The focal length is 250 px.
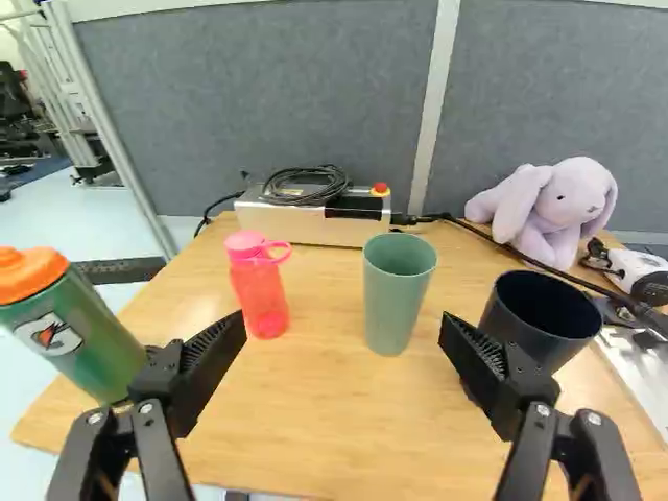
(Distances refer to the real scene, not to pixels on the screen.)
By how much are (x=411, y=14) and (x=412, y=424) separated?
2.242 feet

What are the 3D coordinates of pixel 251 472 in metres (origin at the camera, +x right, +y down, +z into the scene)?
(-0.094, 0.215, 0.248)

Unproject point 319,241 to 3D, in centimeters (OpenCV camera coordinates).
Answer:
(-5.3, -4.3, 55.4)

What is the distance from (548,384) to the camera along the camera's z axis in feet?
0.36

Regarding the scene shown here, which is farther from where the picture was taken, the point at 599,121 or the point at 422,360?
the point at 599,121

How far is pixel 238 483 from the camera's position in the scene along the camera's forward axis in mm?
241

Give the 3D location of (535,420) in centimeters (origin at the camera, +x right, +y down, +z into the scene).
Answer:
(7.6, 6.3, 9.6)

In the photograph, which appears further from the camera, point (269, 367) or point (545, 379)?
point (269, 367)

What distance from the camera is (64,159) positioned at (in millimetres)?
3391

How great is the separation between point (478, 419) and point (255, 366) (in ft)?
0.94

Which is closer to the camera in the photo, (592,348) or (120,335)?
(120,335)

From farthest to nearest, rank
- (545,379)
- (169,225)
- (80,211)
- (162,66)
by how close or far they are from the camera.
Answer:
1. (80,211)
2. (169,225)
3. (162,66)
4. (545,379)

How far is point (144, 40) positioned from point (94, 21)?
4.42 inches

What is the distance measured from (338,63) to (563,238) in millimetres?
582

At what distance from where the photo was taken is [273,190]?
1.731 feet

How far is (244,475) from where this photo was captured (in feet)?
0.81

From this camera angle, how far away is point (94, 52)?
0.52 metres

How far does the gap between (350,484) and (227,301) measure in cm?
32.3

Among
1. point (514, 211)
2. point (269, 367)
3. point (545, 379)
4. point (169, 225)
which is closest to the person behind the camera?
point (545, 379)

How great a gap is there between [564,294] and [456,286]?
0.22m

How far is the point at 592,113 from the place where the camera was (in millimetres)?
526

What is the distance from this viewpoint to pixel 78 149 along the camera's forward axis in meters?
2.22

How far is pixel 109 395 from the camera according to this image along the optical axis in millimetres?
276
